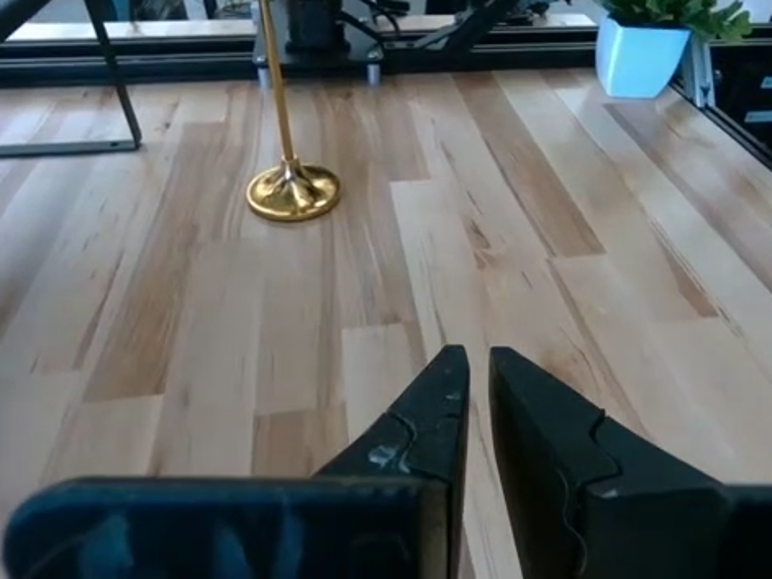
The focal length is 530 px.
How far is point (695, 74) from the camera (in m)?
0.503
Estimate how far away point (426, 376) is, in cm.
9.0
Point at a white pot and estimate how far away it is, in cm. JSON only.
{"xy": [636, 51], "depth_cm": 48.1}
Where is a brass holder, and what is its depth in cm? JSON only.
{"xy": [294, 192], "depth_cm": 37.4}
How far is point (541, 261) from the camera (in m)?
0.343
